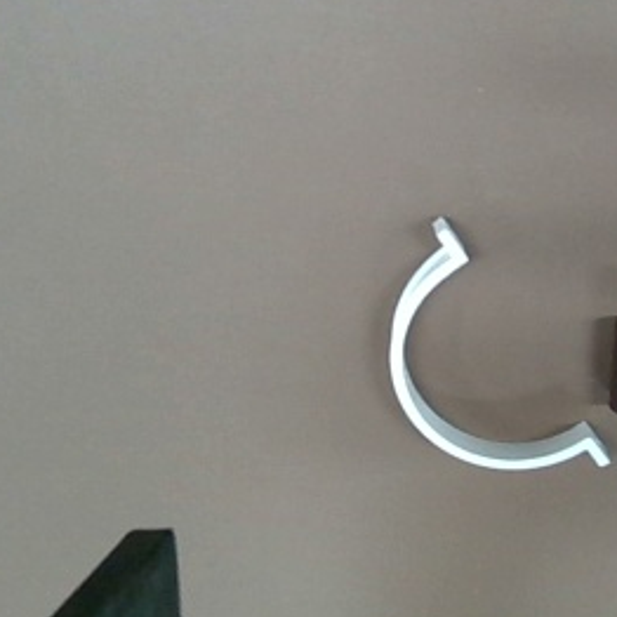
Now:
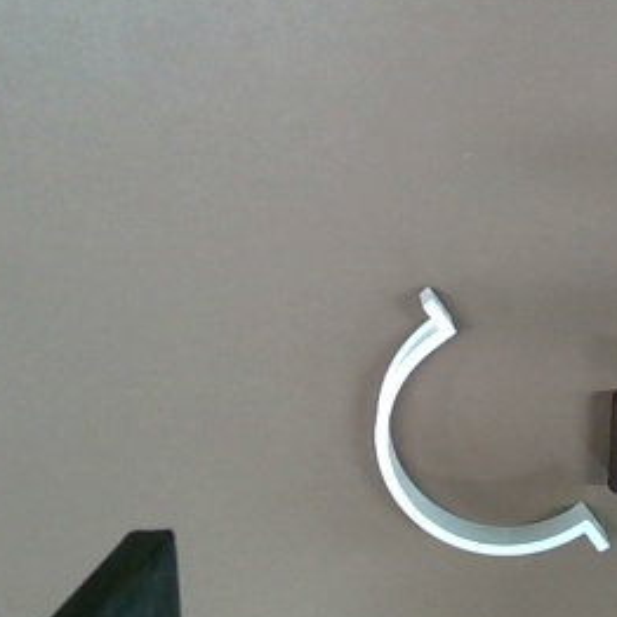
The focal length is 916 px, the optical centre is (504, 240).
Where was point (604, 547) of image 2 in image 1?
[604, 463]
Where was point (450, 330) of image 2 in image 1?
[463, 258]
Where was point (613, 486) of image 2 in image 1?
[614, 406]
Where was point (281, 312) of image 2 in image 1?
[300, 238]
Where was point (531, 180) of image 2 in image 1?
[541, 114]
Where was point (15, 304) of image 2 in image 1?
[45, 230]
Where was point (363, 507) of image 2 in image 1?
[378, 424]
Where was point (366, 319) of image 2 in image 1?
[381, 246]
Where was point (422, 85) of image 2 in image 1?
[438, 21]
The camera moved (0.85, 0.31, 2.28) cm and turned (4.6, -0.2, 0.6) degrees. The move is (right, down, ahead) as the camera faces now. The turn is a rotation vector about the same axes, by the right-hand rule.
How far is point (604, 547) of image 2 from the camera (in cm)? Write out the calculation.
Same point in image 1: (604, 463)
Lens distortion: small
Corrected for the turn = (604, 463) rotated by (-4.6, 0.2, -0.6) degrees = (612, 542)
Disparity in x = 612 - 604 = 8 px, too small to triangulate
Estimated depth ~ 57.8 cm
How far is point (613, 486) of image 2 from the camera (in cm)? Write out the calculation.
Same point in image 1: (614, 406)
Lens distortion: small
Corrected for the turn = (614, 406) rotated by (-4.6, 0.2, -0.6) degrees = (621, 482)
Disparity in x = 621 - 613 = 8 px, too small to triangulate
Estimated depth ~ 57.5 cm
